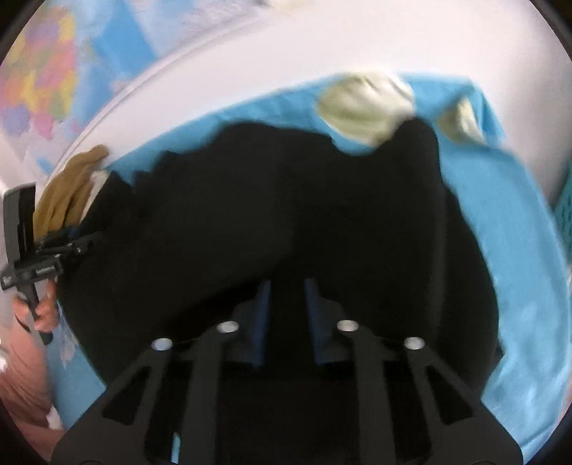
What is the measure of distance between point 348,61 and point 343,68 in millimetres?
13

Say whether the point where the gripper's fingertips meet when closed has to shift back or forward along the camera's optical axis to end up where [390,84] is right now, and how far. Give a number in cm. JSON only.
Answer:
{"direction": "forward", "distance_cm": 8.5}

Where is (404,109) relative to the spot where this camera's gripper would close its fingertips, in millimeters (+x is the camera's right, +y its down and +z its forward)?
(153, -194, 99)

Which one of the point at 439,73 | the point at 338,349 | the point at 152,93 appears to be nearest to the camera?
the point at 338,349

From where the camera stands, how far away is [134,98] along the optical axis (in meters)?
0.259

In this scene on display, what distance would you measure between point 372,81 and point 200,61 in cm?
23.3

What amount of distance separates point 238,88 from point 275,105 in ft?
0.205

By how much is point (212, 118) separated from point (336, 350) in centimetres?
33.4

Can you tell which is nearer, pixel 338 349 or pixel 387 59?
pixel 338 349

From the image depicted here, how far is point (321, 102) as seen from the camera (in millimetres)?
250

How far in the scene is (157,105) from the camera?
0.278m

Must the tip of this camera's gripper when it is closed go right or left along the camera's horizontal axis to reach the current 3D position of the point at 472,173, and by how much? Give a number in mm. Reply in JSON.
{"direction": "right", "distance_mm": 177}

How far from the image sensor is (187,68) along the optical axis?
0.229 metres

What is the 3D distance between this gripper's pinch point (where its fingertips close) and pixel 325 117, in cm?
23.0

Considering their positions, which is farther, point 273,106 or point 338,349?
point 273,106

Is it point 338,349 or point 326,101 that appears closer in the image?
point 338,349

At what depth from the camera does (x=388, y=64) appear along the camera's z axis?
0.204 metres

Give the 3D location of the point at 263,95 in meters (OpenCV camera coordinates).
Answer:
(-0.033, -0.188, 0.267)

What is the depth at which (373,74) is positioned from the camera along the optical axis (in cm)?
21.5

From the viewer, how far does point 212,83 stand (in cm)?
25.4

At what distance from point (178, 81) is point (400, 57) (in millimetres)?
314

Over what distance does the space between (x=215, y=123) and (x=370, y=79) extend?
0.228m

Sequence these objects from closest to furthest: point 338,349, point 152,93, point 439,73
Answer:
point 338,349, point 439,73, point 152,93

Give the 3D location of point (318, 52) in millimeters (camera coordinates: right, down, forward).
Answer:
(39, -223, 209)

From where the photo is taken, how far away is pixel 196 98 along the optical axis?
0.274 meters

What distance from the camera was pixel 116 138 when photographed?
328mm

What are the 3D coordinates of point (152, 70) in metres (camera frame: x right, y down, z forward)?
(-0.204, -0.242, 0.221)
